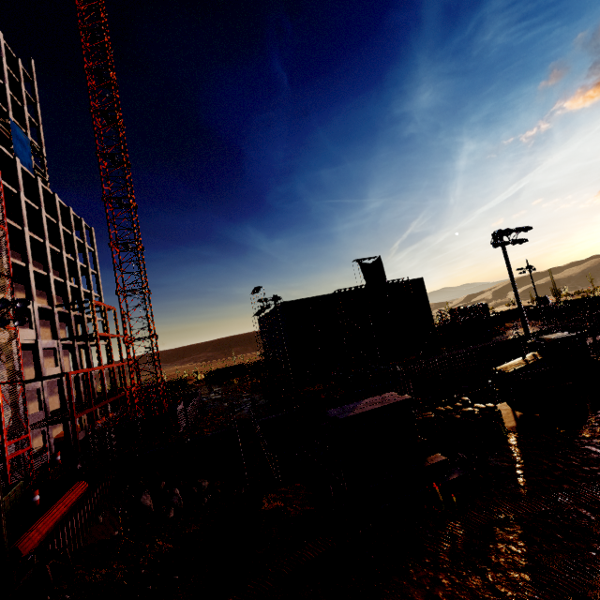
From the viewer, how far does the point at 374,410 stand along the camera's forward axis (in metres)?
14.4

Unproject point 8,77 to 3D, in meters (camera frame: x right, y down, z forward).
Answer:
(-42.18, -32.26, 43.47)

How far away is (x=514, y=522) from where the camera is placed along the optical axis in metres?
9.63

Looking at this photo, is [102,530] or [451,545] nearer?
[451,545]

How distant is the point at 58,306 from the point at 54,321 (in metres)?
1.80

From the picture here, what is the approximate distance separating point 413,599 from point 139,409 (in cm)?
2967

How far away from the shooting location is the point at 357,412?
14.4m

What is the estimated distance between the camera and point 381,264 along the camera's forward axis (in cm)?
4531

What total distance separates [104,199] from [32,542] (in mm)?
28828

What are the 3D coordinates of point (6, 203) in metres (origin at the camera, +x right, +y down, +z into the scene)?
(-32.48, -10.62, 33.16)

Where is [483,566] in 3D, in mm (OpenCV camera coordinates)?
(5050, 7349, 8266)

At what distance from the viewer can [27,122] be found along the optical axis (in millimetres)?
44312

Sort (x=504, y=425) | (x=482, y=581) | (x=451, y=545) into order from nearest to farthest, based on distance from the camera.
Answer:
(x=482, y=581) < (x=451, y=545) < (x=504, y=425)

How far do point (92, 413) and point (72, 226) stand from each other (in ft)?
92.7

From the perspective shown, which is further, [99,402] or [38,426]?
[99,402]

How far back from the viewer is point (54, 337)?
112 feet

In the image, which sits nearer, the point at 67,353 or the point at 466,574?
the point at 466,574

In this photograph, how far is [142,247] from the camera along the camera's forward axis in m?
33.6

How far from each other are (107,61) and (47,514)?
4245 cm

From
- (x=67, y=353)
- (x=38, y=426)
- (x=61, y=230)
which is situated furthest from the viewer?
(x=67, y=353)

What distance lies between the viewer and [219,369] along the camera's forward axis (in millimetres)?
65750

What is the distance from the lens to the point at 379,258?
45.6m

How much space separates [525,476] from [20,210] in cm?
4624
